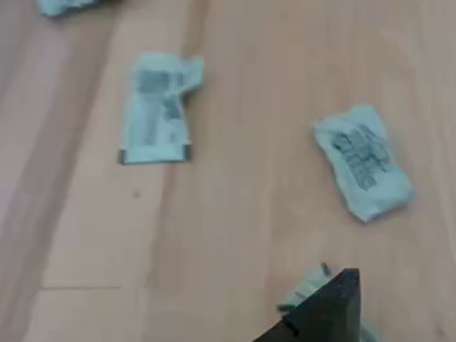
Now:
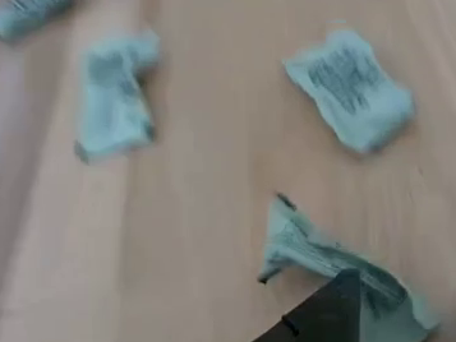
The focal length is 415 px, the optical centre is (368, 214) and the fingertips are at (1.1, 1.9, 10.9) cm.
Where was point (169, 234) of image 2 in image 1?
[197, 250]
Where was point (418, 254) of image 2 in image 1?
[393, 314]
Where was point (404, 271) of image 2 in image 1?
[380, 328]
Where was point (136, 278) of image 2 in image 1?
[164, 283]
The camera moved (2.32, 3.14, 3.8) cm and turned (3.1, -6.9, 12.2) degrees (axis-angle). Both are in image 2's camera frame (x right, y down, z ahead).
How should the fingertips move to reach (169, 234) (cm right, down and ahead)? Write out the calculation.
In image 1: (197, 250)
Lens distortion: small
With the camera's turn undone = (197, 250) rotated by (-3.1, 6.9, -12.2) degrees = (265, 300)
Parallax in x = 265 - 169 = 96 px
Pixels from centre = 265 - 368 = -103 px
Depth = (focal length · move right - pixels from centre · move ahead) / parallax = (415 · 2.32 - (-103) · 3.8) / 96 = (962.8 - (-391.4)) / 96 = 1354.2 / 96 = 14.1 cm
Right of the camera = (x - centre x) · depth / focal length = (169 - 368) · 14.1 / 415 = -6.8 cm
Down from the camera = (y - centre y) · depth / focal length = (234 - 214) · 14.1 / 415 = 0.7 cm
Offset = (right, down, depth) - fingertips = (-6.8, 0.7, 14.1) - (1.1, 1.9, 10.9) = (-7.9, -1.2, 3.2) cm
Between the fingers? no
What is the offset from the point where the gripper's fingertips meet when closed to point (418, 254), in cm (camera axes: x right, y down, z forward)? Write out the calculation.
In image 1: (393, 314)
Lens distortion: small
With the camera's turn undone = (393, 314) rotated by (-3.1, 6.9, -12.2) degrees = (468, 327)
Parallax in y = 327 - 254 = 73 px
Pixels from centre = 327 - 214 = 113 px
Depth = (focal length · move down - pixels from centre · move ahead) / parallax = (415 · 3.14 - 113 · 3.8) / 73 = (1303.1 - 429.4) / 73 = 873.7 / 73 = 12.0 cm
Right of the camera = (x - centre x) · depth / focal length = (418 - 368) · 12.0 / 415 = 1.4 cm
Down from the camera = (y - centre y) · depth / focal length = (254 - 214) · 12.0 / 415 = 1.2 cm
Offset = (right, down, depth) - fingertips = (1.4, 1.2, 12.0) - (1.1, 1.9, 10.9) = (0.3, -0.7, 1.1) cm
Between the fingers? maybe
